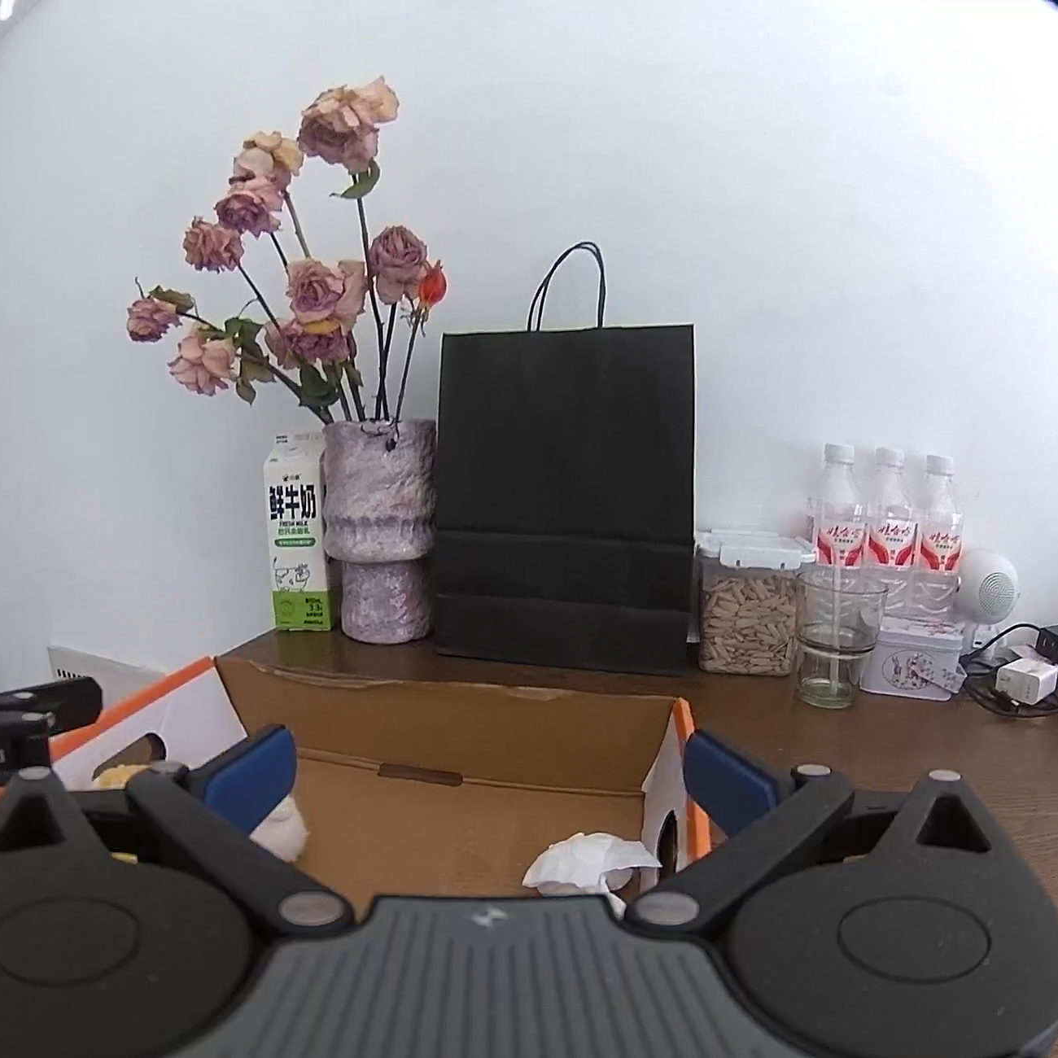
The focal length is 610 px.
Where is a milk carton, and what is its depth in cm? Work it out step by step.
Pixel: (294, 479)
Edge pixels: (292, 433), (303, 629)
Size in the image = √((303 - 292)² + (629 - 433)²) = 196 px
Real size ≈ 24.0 cm
Distance = focal length × real size / size in the image = 610 × 24.0 / 196 = 74.7 cm
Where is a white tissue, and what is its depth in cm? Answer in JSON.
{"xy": [596, 865], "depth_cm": 26.6}
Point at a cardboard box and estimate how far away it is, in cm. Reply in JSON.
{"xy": [425, 788], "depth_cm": 38.5}
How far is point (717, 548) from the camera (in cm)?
54.0
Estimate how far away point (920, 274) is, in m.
0.494
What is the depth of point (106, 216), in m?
0.798
